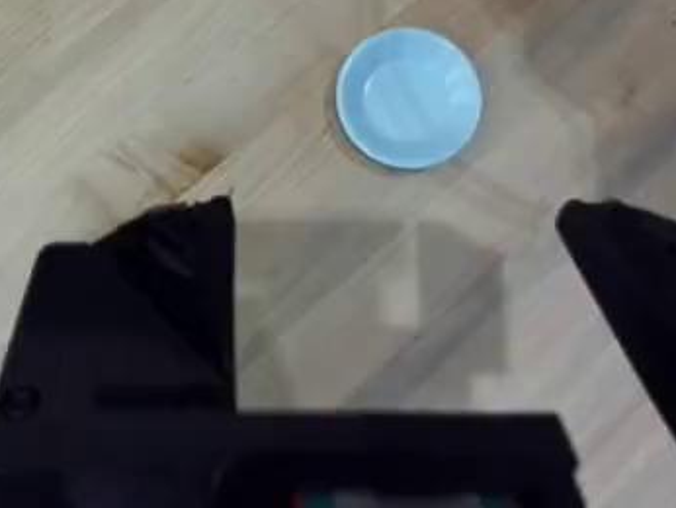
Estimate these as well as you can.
The depth of the plate located at (409, 86) is 0.396 metres.
A grasp on the plate located at (409, 86) requires a jaw opening of about 0.079 metres.
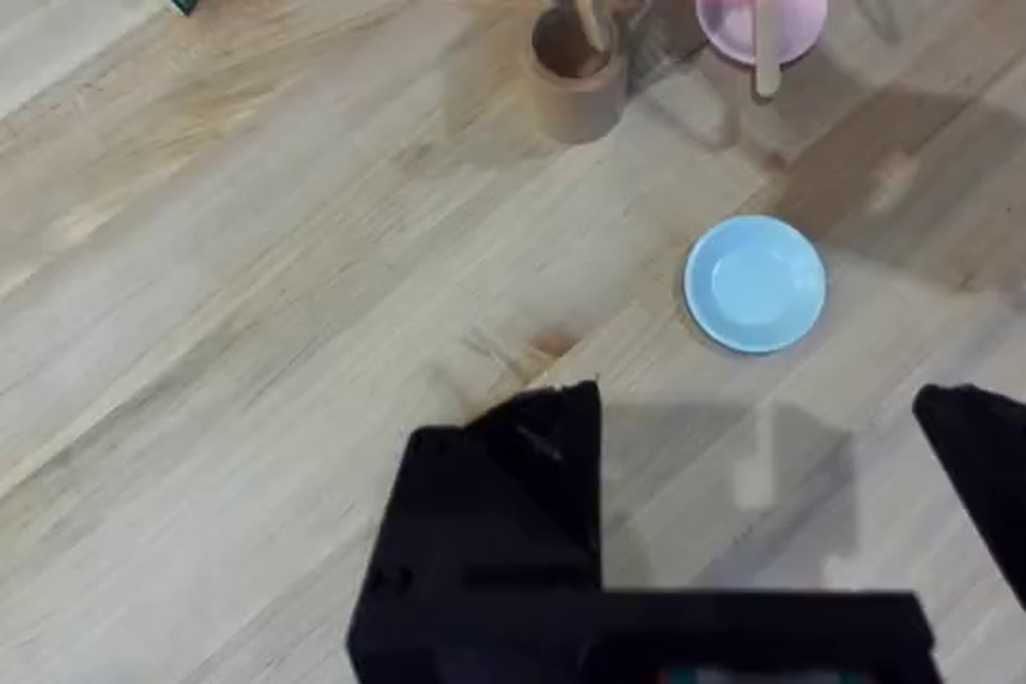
The depth of the plate located at (753, 268) is 0.397 metres.
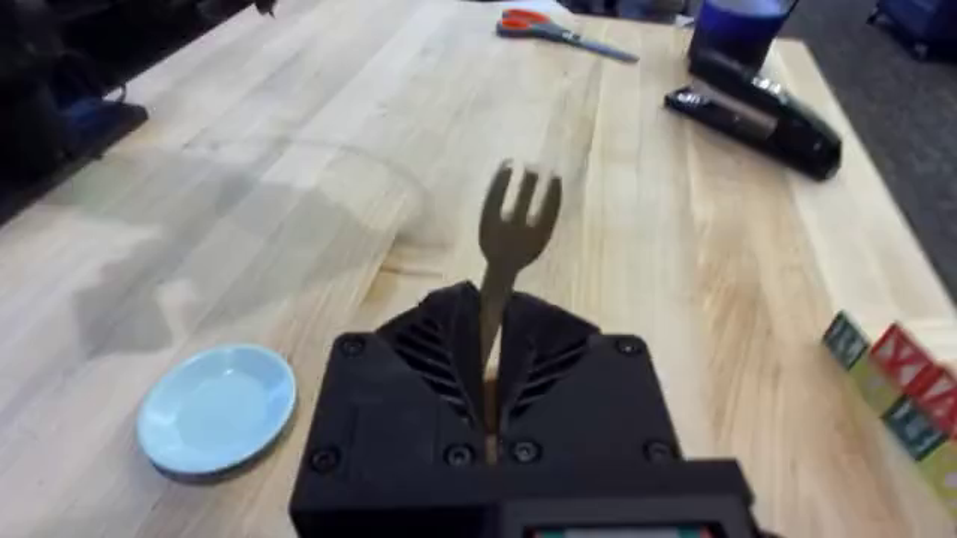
The depth of the black stapler located at (733, 99) is 0.552 metres.
